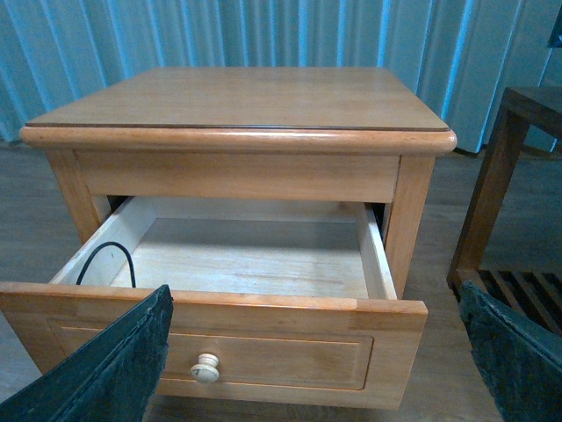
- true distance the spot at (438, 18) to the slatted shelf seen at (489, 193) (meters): 0.925
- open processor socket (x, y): not in view
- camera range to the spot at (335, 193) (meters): 0.413
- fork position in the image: not in view
